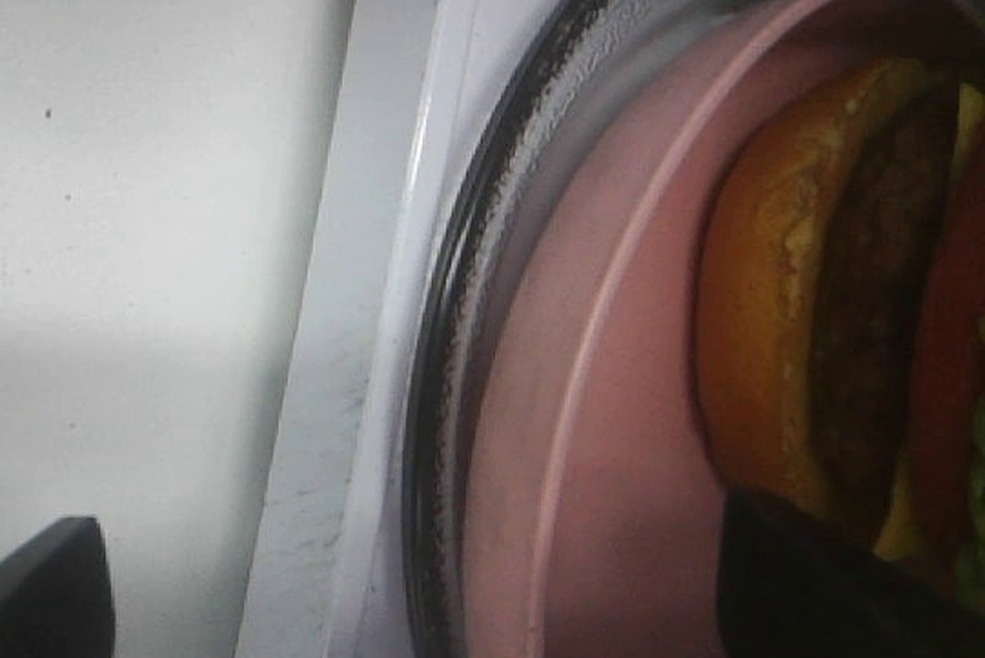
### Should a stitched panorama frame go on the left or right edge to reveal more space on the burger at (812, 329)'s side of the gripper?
right

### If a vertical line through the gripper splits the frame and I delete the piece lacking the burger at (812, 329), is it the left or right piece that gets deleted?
left

